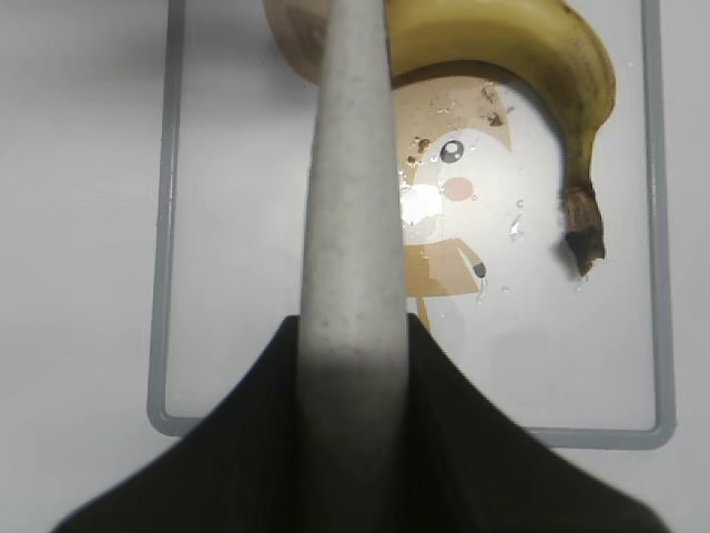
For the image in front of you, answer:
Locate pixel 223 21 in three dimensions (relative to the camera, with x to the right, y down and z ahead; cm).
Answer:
(-6.4, -10.7, 26.2)

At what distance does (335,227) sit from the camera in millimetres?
94

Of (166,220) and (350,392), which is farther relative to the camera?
(166,220)

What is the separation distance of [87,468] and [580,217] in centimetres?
24.4

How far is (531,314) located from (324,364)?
0.170 meters

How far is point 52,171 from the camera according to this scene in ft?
0.869

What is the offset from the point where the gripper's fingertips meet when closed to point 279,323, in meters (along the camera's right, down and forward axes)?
(-0.034, 0.009, 0.123)

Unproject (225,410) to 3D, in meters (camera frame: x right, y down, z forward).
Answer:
(-0.020, 0.025, 0.082)

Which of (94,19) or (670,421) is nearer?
(670,421)

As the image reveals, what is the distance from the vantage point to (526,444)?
7.2cm

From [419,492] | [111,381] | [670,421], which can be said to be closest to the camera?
[419,492]

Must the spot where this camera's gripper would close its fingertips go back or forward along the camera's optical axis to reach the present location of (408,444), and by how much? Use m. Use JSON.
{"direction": "back", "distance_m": 0.029}

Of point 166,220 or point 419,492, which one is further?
point 166,220

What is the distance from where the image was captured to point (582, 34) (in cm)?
21.7

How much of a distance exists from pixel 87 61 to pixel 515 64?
0.666ft

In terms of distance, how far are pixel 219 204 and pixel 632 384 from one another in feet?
0.645

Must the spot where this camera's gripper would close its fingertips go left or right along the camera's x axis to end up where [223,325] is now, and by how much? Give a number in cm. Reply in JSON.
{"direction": "left", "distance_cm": 5.9}

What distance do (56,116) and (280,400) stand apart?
0.244 m

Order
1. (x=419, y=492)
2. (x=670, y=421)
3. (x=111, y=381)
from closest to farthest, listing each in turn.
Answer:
1. (x=419, y=492)
2. (x=670, y=421)
3. (x=111, y=381)

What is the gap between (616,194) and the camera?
0.238 m

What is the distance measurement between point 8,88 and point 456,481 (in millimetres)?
297

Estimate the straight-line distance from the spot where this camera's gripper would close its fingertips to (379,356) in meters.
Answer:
0.034

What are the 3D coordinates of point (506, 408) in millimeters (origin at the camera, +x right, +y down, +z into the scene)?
(64, 69, 233)

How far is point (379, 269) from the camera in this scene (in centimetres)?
9.2

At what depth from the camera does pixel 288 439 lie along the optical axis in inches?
3.20

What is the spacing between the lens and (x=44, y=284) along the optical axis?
0.852 feet

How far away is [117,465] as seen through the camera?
249 mm
